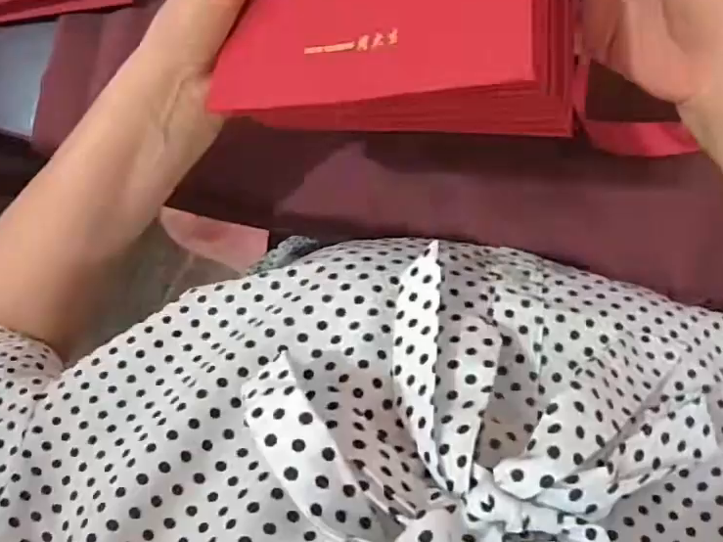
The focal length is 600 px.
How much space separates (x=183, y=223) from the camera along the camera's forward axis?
3.277ft

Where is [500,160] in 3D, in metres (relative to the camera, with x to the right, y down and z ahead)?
(0.078, -0.061, 0.325)

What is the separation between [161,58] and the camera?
0.789 ft

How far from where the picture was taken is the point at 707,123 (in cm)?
22.3

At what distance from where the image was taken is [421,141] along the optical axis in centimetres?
33.1

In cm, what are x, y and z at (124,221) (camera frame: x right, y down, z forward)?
(-11.9, -2.1, 28.4)

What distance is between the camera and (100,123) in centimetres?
25.6

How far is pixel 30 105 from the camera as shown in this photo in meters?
0.35

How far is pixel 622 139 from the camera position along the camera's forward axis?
330 millimetres

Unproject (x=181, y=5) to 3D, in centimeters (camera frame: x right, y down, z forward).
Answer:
(-7.9, -10.8, 22.7)

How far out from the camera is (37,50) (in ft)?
1.13

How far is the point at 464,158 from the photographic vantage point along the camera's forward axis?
32.7cm
